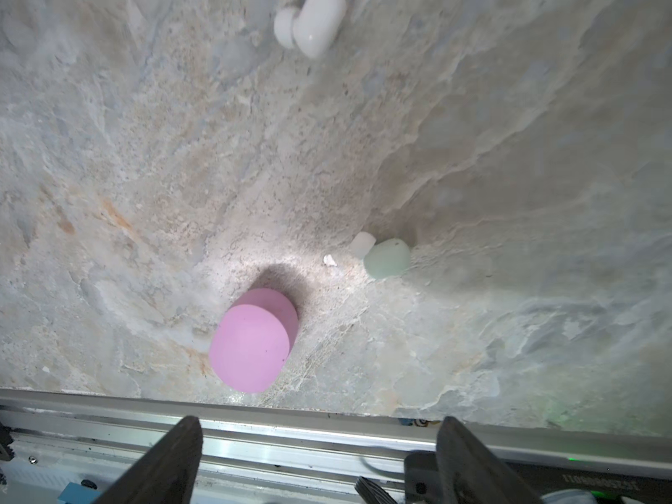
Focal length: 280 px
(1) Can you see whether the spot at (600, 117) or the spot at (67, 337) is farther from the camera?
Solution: spot at (67, 337)
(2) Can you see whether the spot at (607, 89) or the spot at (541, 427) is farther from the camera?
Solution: spot at (541, 427)
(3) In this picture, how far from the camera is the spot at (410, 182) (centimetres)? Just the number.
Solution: 13.0
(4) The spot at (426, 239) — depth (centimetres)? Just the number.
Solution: 13.7
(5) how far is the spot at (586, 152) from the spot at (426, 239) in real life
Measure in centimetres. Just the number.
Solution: 6.4
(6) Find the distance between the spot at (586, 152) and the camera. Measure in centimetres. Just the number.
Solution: 11.7
